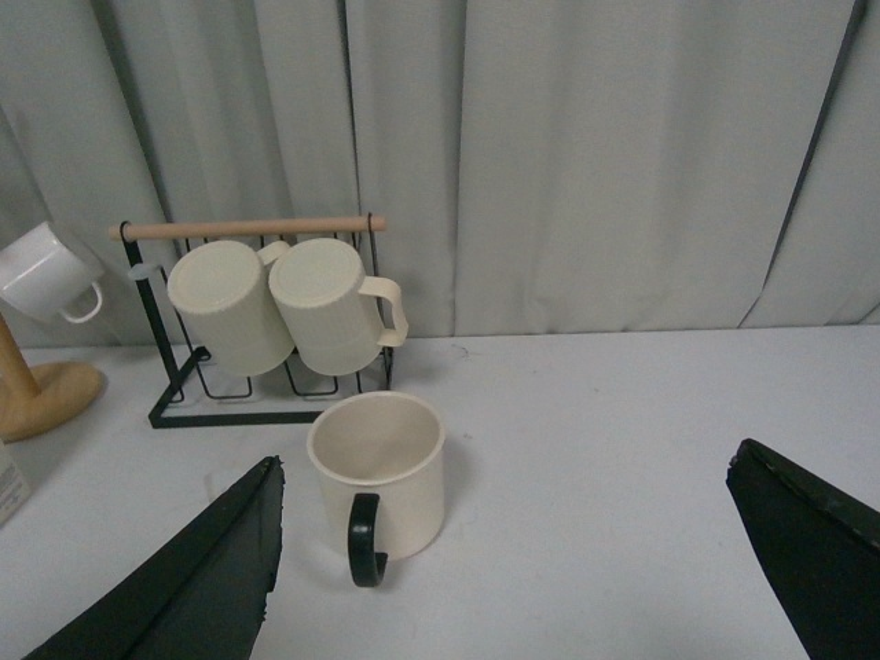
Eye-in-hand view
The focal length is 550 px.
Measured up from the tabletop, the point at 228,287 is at 156 mm.
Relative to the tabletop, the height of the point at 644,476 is 0 mm.
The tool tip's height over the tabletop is 266 mm.
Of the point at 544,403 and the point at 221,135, the point at 221,135 is higher.
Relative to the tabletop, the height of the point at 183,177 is 204 mm.
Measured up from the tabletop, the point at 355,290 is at 149 mm.
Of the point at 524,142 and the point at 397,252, the point at 524,142 is higher.
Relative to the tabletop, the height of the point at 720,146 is 222 mm.
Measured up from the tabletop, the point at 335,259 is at 166 mm.
